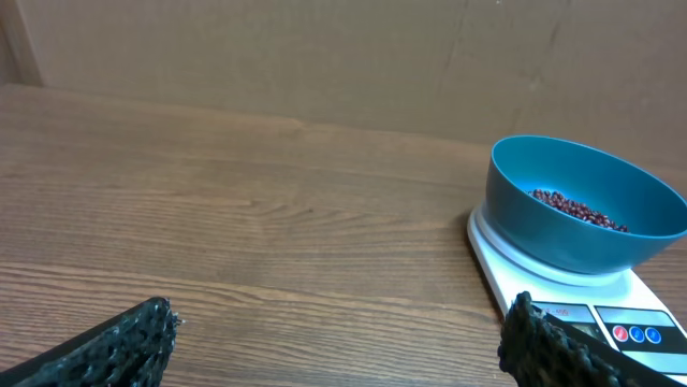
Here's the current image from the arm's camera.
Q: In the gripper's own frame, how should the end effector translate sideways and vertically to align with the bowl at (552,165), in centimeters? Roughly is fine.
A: 24 to the right / 7 down
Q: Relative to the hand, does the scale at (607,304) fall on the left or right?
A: right
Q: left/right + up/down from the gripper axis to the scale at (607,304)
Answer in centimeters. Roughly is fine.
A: 23 to the right / 15 down
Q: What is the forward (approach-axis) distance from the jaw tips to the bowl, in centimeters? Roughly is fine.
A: 30
